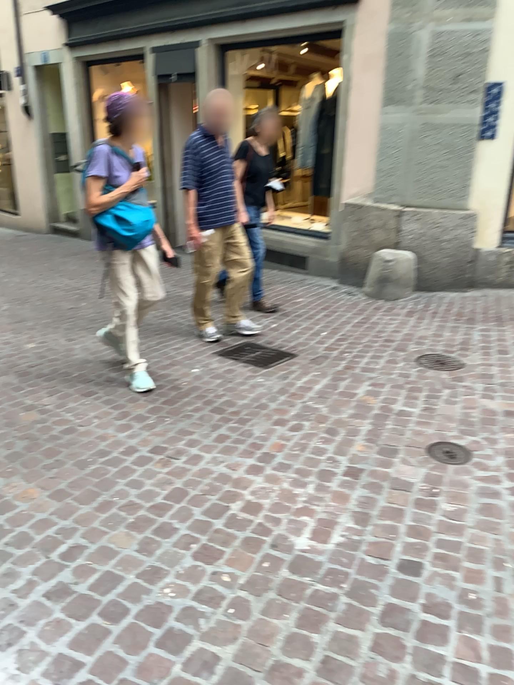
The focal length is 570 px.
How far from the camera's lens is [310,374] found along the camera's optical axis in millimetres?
3637

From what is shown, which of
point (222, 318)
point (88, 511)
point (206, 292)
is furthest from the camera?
point (222, 318)

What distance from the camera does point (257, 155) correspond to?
4824mm

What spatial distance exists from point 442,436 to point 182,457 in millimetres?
1280

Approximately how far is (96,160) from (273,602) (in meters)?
2.43

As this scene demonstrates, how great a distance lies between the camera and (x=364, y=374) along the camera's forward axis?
3623 millimetres

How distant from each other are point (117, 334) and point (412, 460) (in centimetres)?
183

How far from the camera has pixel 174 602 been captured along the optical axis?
5.92ft

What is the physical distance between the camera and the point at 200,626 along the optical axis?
1.71 metres

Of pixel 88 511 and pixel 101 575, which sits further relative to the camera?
pixel 88 511

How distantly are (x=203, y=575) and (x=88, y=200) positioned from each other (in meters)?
2.14

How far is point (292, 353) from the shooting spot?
158 inches

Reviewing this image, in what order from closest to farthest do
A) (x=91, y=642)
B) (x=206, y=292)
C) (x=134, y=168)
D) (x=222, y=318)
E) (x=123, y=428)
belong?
(x=91, y=642) → (x=123, y=428) → (x=134, y=168) → (x=206, y=292) → (x=222, y=318)

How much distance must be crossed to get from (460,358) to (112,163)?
2506 mm

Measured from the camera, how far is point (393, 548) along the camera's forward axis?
205 centimetres

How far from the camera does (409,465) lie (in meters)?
2.58

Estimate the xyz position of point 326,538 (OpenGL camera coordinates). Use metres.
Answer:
(0.26, -0.75, -2.12)

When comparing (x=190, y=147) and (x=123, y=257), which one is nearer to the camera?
(x=123, y=257)

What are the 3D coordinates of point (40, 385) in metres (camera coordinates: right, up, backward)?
(-1.35, -0.31, -3.56)

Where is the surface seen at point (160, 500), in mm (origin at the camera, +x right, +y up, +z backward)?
(-392, -681, -2348)

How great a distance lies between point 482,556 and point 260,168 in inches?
144

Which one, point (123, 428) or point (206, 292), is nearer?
point (123, 428)

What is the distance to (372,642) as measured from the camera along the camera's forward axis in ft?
5.44
